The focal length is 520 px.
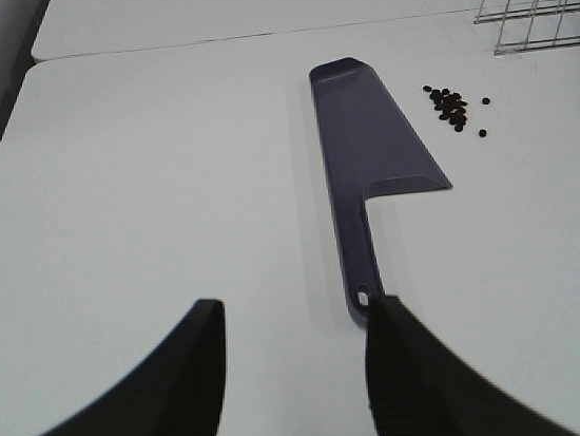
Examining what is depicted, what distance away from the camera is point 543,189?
0.430m

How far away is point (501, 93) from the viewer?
50.3 cm

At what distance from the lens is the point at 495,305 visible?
37.4cm

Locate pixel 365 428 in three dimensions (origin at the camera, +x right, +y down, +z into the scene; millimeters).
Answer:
(49, 135, 343)

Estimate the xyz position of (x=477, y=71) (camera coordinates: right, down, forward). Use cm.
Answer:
(19.0, -14.9, 52.5)

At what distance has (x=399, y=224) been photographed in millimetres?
418

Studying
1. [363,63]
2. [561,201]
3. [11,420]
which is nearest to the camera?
[11,420]

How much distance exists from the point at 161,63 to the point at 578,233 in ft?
1.429

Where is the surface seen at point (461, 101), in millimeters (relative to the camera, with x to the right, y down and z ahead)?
(163, -111, 493)

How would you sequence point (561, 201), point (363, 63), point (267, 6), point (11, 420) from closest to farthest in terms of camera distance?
point (11, 420), point (561, 201), point (363, 63), point (267, 6)

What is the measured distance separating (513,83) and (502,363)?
0.948ft

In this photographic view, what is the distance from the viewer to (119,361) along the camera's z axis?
37.9 centimetres

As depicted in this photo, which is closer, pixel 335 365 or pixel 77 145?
pixel 335 365

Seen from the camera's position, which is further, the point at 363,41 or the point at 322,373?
the point at 363,41

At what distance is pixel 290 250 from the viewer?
418 millimetres

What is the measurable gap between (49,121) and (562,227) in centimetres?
47.7

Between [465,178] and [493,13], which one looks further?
[493,13]

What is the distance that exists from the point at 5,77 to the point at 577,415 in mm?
630

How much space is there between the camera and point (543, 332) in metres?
0.363

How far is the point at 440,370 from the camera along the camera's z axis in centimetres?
8.7

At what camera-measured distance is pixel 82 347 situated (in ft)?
1.269

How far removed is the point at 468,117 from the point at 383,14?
0.638 ft

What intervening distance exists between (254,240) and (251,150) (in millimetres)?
99
